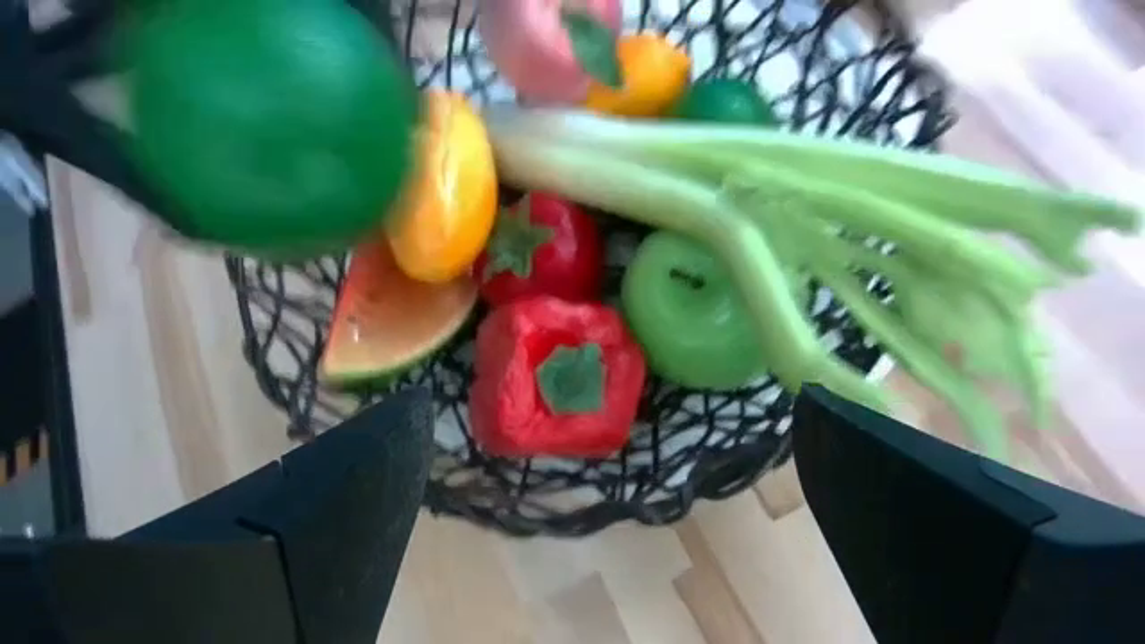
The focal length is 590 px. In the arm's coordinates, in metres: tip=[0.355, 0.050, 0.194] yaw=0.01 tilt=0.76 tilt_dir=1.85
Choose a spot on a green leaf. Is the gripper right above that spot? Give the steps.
Green leaf: at (569, 372)
Going straight down, the gripper lands at: (675, 482)
Gap right in the picture ~ -0.042 m
Gap up in the picture ~ 0.046 m
Picture right, in the arm's axes = (cos(yaw), sin(yaw)) = (cos(0.01), sin(0.01)) = (1.000, 0.010)
Picture up, in the arm's axes = (-sin(yaw), cos(yaw)) = (-0.010, 1.000)
Move = gap right * picture right + gap up * picture up = -0.042 * (1.000, 0.010) + 0.046 * (-0.010, 1.000) = (-0.042, 0.046) m
Goal = tip + move = (0.355, 0.050) + (-0.042, 0.046) = (0.313, 0.096) m
Distance to move = sqrt((-0.042)**2 + 0.046**2) = 0.062 m
Lined up (within 0.02 m)? 0.062 >= 0.02, so no
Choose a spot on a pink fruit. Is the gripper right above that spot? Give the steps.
Pink fruit: at (526, 65)
Going straight down, the gripper lands at: (675, 482)
Gap right in the picture ~ -0.060 m
Gap up in the picture ~ 0.203 m
Picture right, in the arm's axes = (cos(yaw), sin(yaw)) = (cos(0.01), sin(0.01)) = (1.000, 0.010)
Picture up, in the arm's axes = (-sin(yaw), cos(yaw)) = (-0.010, 1.000)
Move = gap right * picture right + gap up * picture up = -0.060 * (1.000, 0.010) + 0.203 * (-0.010, 1.000) = (-0.062, 0.202) m
Goal = tip + move = (0.355, 0.050) + (-0.062, 0.202) = (0.293, 0.252) m
Distance to move = sqrt((-0.062)**2 + 0.202**2) = 0.211 m
Lined up (within 0.02 m)? 0.211 >= 0.02, so no
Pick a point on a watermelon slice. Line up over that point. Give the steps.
Watermelon slice: at (399, 313)
Going straight down, the gripper lands at: (675, 482)
Gap right in the picture ~ -0.132 m
Gap up in the picture ~ 0.086 m
Picture right, in the arm's axes = (cos(yaw), sin(yaw)) = (cos(0.01), sin(0.01)) = (1.000, 0.010)
Picture up, in the arm's axes = (-sin(yaw), cos(yaw)) = (-0.010, 1.000)
Move = gap right * picture right + gap up * picture up = -0.132 * (1.000, 0.010) + 0.086 * (-0.010, 1.000) = (-0.133, 0.085) m
Goal = tip + move = (0.355, 0.050) + (-0.133, 0.085) = (0.222, 0.135) m
Distance to move = sqrt((-0.133)**2 + 0.085**2) = 0.158 m
Lined up before moving (within 0.02 m)? 0.158 >= 0.02, so no
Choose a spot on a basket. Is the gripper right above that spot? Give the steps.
Basket: at (852, 43)
Going straight down, the gripper lands at: (675, 482)
Gap right in the picture ~ 0.124 m
Gap up in the picture ~ 0.282 m
Picture right, in the arm's axes = (cos(yaw), sin(yaw)) = (cos(0.01), sin(0.01)) = (1.000, 0.010)
Picture up, in the arm's axes = (-sin(yaw), cos(yaw)) = (-0.010, 1.000)
Move = gap right * picture right + gap up * picture up = 0.124 * (1.000, 0.010) + 0.282 * (-0.010, 1.000) = (0.121, 0.283) m
Goal = tip + move = (0.355, 0.050) + (0.121, 0.283) = (0.476, 0.333) m
Distance to move = sqrt(0.121**2 + 0.283**2) = 0.308 m
Lined up (within 0.02 m)? 0.308 >= 0.02, so no
